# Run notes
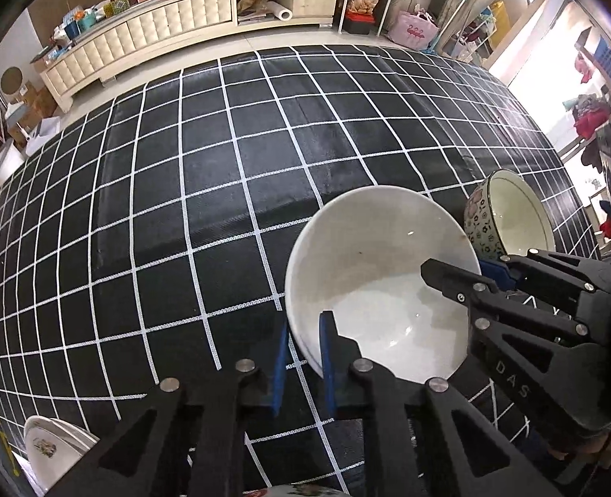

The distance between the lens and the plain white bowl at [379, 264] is 16.2 centimetres.
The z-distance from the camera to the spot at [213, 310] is 15.5 centimetres.
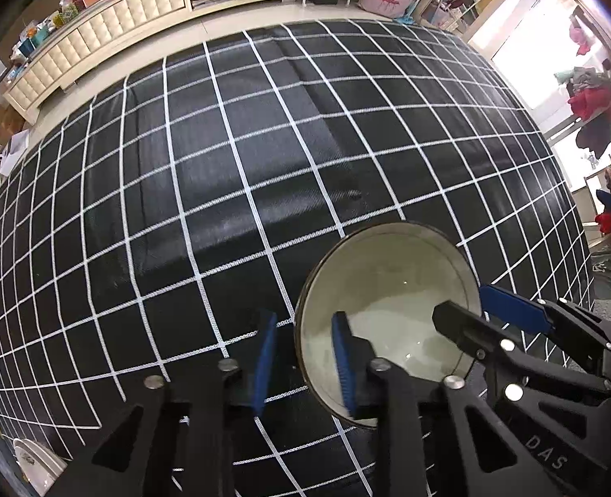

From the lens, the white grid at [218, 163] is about 17.3 centimetres away.
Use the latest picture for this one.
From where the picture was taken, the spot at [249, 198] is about 17.0 centimetres away.
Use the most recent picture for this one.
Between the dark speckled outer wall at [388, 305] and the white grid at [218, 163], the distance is 15.9 centimetres.
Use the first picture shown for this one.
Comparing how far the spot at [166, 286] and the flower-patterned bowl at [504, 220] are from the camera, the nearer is the spot at [166, 286].
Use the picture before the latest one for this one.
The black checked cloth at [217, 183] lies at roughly 18.6 centimetres from the camera.
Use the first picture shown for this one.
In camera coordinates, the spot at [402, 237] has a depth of 14.8 centimetres.
